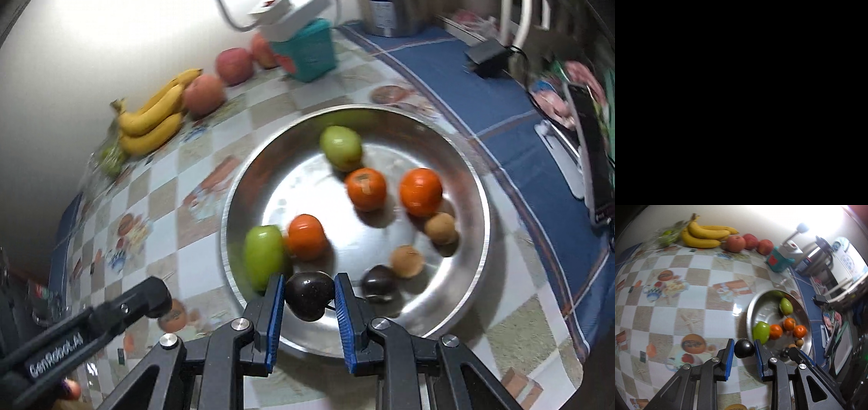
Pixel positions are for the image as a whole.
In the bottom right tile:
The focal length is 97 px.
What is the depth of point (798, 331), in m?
0.245
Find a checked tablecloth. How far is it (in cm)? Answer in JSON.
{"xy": [691, 293], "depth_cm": 19.9}
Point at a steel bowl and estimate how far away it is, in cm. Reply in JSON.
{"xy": [749, 318], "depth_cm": 19.3}
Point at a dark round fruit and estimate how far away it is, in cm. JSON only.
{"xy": [744, 350], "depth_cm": 10.9}
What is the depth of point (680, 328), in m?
0.167
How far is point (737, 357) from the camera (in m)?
0.115
